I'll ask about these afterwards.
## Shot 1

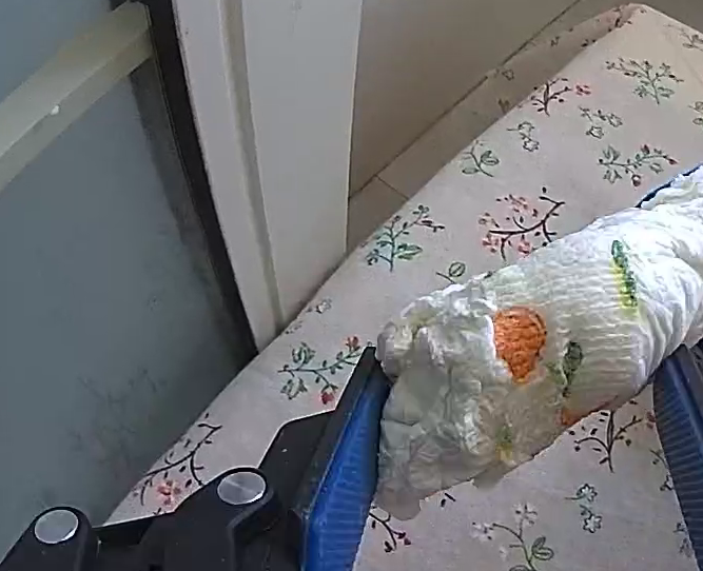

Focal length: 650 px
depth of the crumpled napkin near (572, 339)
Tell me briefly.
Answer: It's 9.9 centimeters away.
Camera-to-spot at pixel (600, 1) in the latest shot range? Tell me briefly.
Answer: About 82.7 centimeters from the camera.
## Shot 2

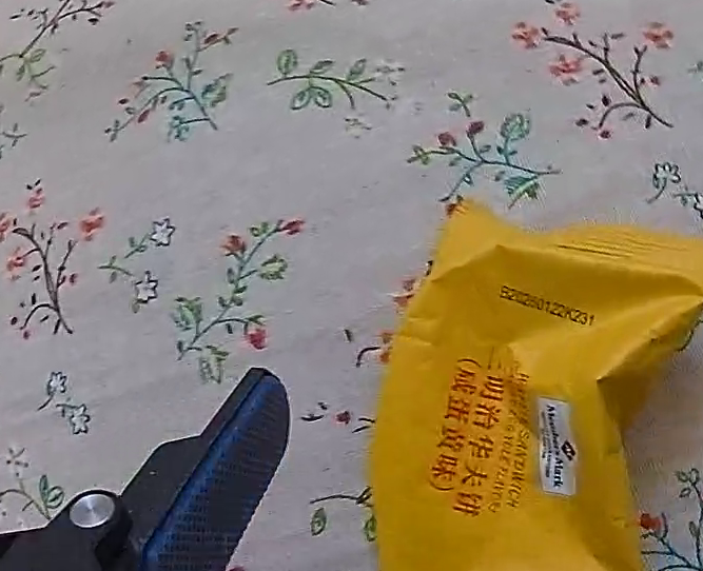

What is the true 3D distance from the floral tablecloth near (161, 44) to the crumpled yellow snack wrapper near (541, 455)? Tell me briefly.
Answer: Approximately 18.8 centimeters.
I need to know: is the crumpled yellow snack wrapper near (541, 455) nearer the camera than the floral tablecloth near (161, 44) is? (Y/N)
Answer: Y
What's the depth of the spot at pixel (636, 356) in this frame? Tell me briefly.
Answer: Somewhere near 13.8 centimeters.
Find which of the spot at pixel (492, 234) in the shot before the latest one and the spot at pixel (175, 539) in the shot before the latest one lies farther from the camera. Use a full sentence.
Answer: The spot at pixel (492, 234) in the shot before the latest one is further.
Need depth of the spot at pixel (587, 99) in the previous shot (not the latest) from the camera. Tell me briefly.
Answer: Roughly 38.4 centimeters.
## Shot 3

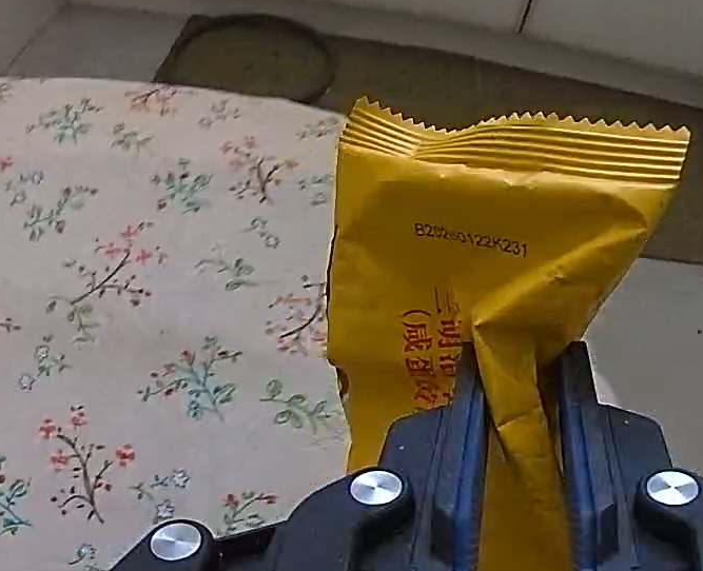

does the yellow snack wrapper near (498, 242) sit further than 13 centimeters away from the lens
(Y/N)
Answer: N
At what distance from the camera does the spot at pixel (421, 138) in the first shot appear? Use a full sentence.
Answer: The spot at pixel (421, 138) in the first shot sits about 67.7 centimeters away.
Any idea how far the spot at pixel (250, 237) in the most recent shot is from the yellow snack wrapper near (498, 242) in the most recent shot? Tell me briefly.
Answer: 30.1 centimeters or so.
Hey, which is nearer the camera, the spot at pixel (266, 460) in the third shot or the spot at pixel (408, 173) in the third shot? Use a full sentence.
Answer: The spot at pixel (408, 173) in the third shot is the nearer one.
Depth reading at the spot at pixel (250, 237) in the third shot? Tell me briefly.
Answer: It's 38.9 centimeters away.
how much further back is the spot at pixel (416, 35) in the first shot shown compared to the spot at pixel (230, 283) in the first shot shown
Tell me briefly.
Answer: Approximately 24.8 centimeters.
